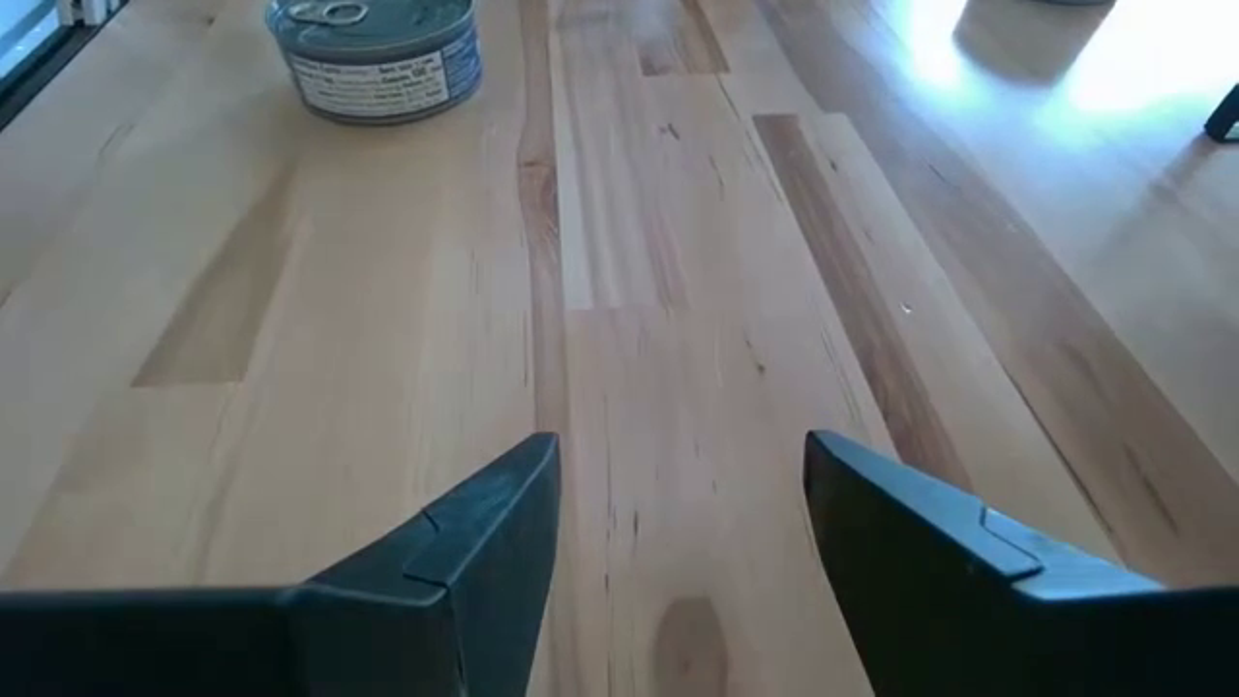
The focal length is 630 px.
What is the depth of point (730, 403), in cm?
18.0
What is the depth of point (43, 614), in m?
0.04
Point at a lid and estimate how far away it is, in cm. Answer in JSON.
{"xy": [337, 28], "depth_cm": 25.8}
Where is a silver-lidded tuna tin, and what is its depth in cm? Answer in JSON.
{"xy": [380, 55], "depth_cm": 24.9}
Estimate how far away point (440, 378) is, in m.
0.18
